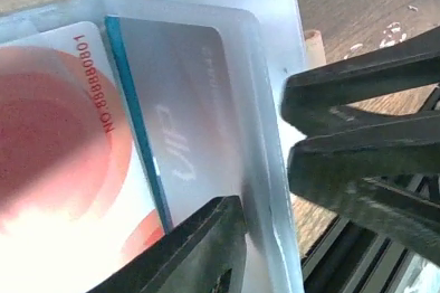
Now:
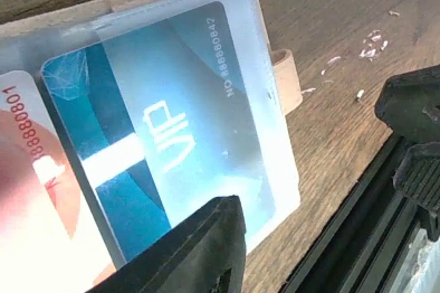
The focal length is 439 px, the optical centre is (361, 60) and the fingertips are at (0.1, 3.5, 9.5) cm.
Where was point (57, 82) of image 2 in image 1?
[119, 36]
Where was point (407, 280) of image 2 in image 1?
[417, 271]
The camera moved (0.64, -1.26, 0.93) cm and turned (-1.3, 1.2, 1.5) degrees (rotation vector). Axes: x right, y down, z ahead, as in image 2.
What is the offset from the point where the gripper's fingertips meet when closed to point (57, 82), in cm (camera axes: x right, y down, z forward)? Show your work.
Same point in image 1: (119, 36)
Lens distortion: small
Without the rotation = (119, 36) rotated by (1.3, -1.2, -1.5) degrees = (106, 32)
Shift in y = 32 − 82 = -50 px
Pixels from centre = 32 − 60 = -28 px
Depth = (focal length × move down − pixels from centre × move ahead) ÷ shift = (439 × (-1.26) − (-28) × 0.93) ÷ (-50) = (-553.14 − (-26.04)) ÷ (-50) = -527.1 ÷ (-50) = 10.5 cm
Right of the camera = (x − centre x) × depth ÷ focal length = (57 − 361) × 10.5 ÷ 439 = -7.3 cm
Down from the camera = (y − centre y) × depth ÷ focal length = (82 − 60) × 10.5 ÷ 439 = 0.5 cm
From the fingertips = (right, down, depth) − fingertips = (-7.3, 0.5, 10.5) − (0.1, 3.5, 9.5) = (-7.4, -3.0, 1.0) cm
Between the fingers? no
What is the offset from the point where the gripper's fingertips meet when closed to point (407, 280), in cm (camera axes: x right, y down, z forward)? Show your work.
Same point in image 1: (417, 271)
Lens distortion: small
Without the rotation = (417, 271) rotated by (1.3, -1.2, -1.5) degrees = (412, 257)
Shift in y = 257 − 280 = -23 px
Pixels from centre = 257 − 60 = 197 px
Depth = (focal length × move down − pixels from centre × move ahead) ÷ shift = (439 × (-1.26) − 197 × 0.93) ÷ (-23) = (-553.14 − 183.21) ÷ (-23) = -736.35 ÷ (-23) = 32.0 cm
Right of the camera = (x − centre x) × depth ÷ focal length = (407 − 361) × 32.0 ÷ 439 = 3.4 cm
Down from the camera = (y − centre y) × depth ÷ focal length = (280 − 60) × 32.0 ÷ 439 = 16.0 cm
From the fingertips = (right, down, depth) − fingertips = (3.4, 16.0, 32.0) − (0.1, 3.5, 9.5) = (3.3, 12.5, 22.5) cm
Between the fingers? no
